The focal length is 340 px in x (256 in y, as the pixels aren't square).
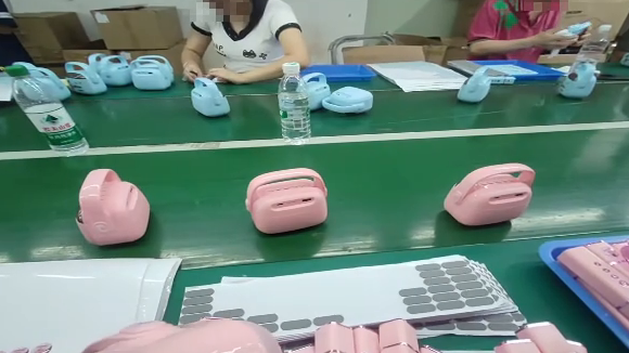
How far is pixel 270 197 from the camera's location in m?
0.454

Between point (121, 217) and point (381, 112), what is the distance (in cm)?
75.5

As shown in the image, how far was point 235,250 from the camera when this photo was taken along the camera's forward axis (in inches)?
18.59

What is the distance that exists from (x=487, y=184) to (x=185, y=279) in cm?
43.5

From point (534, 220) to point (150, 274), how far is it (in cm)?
57.1

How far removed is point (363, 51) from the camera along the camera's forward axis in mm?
1889

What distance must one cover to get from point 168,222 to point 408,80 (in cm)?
104.2

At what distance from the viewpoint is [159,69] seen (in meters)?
1.107

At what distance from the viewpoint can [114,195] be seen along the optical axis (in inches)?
17.84

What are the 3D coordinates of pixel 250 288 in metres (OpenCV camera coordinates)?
(-0.073, 0.168, 0.372)

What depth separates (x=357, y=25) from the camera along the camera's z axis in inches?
117.30

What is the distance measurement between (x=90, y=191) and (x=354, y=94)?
2.259 ft

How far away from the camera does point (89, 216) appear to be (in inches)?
16.51

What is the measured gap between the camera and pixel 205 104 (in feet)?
2.908

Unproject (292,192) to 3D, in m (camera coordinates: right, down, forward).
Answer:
(-0.031, 0.029, 0.460)

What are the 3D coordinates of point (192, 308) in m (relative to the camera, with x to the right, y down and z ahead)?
(-0.130, 0.186, 0.349)

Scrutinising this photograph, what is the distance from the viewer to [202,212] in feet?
1.807
